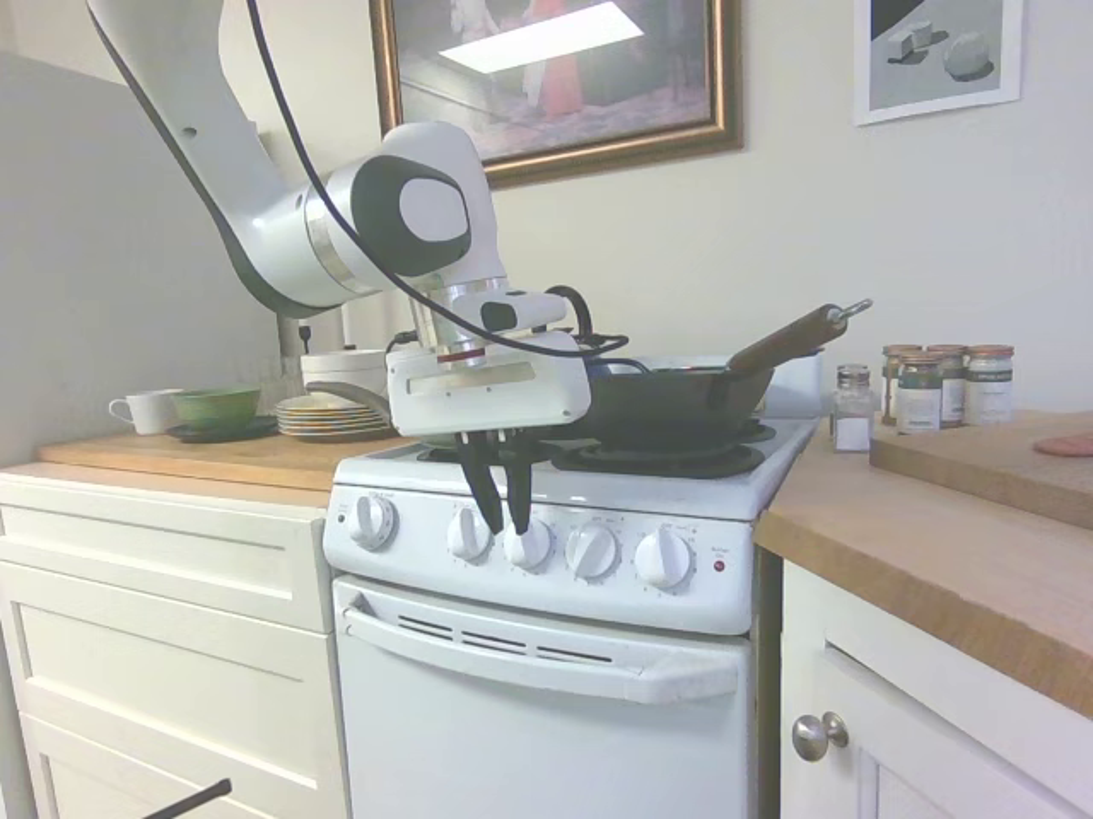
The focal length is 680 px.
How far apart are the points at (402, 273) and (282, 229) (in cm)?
9.4
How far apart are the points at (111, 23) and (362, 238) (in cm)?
19.0
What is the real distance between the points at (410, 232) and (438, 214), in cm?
3.4
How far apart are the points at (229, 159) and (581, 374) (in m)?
0.304
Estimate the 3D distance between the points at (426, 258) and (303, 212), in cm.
9.1
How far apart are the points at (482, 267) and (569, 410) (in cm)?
13.7
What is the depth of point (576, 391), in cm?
54.0
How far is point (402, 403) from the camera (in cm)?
62.8
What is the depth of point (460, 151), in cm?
54.0
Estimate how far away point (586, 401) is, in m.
0.551
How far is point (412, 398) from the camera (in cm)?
62.0
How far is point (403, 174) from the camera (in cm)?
46.2
